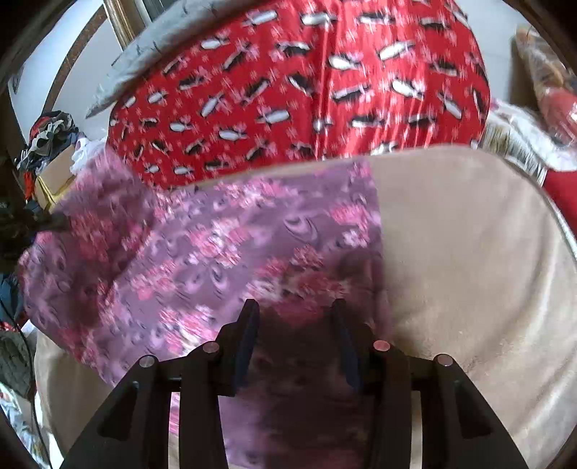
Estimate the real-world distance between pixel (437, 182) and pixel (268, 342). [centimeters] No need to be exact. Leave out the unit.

21

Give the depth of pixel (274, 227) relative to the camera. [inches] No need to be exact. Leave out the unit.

8

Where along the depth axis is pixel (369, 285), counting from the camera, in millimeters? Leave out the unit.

135

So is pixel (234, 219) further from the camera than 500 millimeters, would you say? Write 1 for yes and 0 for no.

0

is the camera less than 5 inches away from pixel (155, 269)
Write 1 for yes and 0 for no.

0

